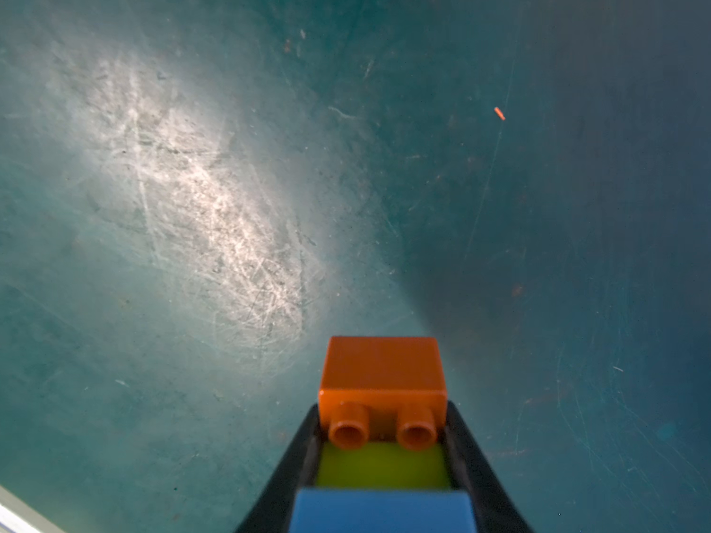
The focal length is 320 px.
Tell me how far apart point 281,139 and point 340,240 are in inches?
1.79

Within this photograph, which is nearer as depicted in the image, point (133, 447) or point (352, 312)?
point (352, 312)

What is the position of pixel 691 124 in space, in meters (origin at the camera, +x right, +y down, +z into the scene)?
(0.146, -0.057, 0.128)

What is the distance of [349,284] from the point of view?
0.490 feet

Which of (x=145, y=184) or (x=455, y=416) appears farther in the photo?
(x=145, y=184)

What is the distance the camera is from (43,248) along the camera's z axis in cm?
14.1

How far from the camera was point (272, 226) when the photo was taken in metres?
0.140

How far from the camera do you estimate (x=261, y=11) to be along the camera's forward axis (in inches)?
4.46

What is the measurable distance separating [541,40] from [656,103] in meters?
0.058

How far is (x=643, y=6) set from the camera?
0.371 ft

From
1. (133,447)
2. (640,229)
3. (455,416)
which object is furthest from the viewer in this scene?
(133,447)

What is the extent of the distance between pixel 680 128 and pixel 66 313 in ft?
0.928

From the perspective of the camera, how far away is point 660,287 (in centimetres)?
15.3

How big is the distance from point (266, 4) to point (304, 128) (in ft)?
0.132

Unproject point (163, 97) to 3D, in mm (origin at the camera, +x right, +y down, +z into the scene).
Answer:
(-72, -60, 122)

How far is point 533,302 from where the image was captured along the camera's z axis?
15.5 cm

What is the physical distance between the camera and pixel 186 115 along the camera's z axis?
0.124 m

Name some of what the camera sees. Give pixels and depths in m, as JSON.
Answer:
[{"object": "orange brick", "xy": [383, 368], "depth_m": 0.085}, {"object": "blue brick", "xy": [381, 517], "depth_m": 0.060}, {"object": "lime green brick", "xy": [383, 465], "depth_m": 0.078}]
